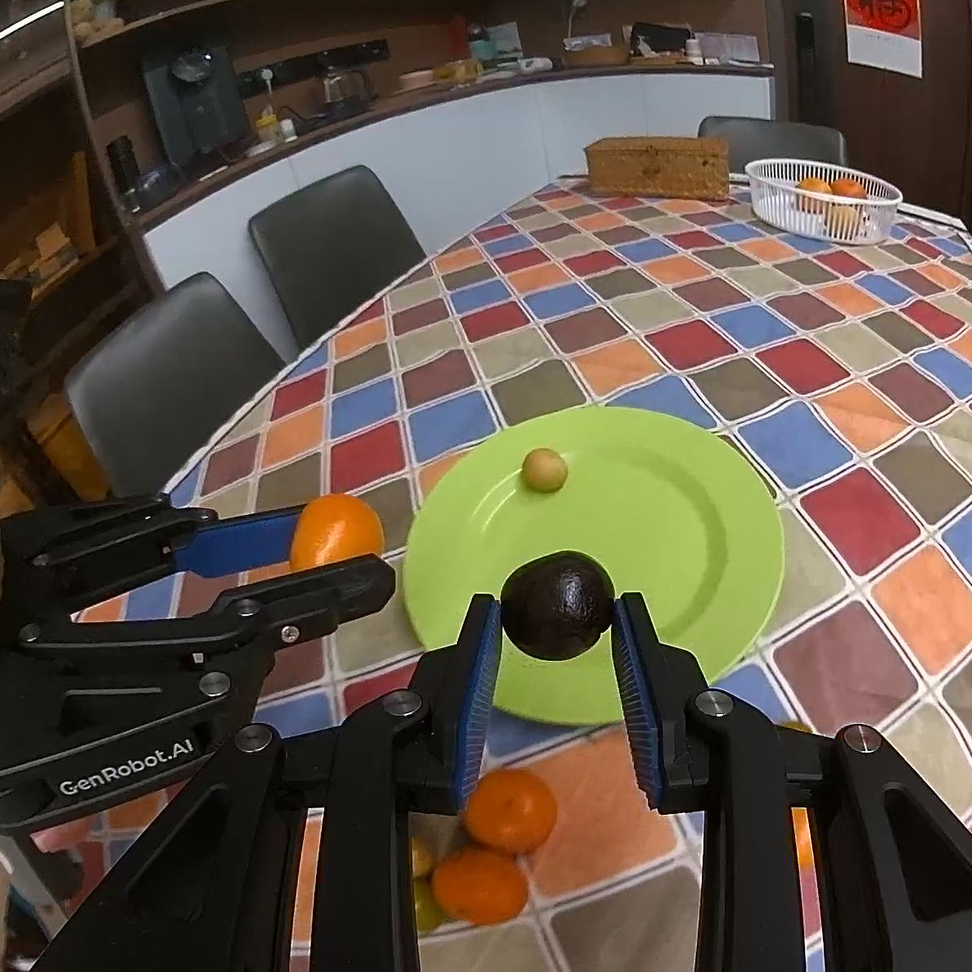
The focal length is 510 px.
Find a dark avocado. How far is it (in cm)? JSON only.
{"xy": [559, 604], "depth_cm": 11.8}
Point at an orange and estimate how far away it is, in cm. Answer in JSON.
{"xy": [336, 531], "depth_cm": 15.9}
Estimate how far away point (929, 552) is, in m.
0.257
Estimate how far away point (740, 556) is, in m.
0.267
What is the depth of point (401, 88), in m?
1.360
